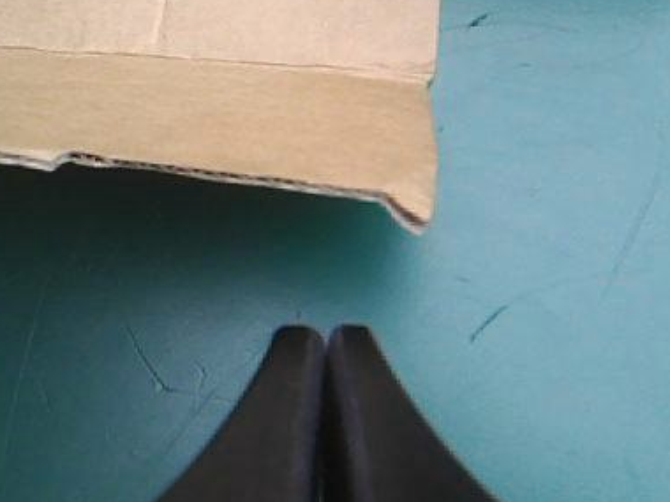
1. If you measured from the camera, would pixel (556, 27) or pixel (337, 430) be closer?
pixel (337, 430)
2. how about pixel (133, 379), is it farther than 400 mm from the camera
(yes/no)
No
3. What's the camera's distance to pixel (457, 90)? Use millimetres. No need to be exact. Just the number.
217
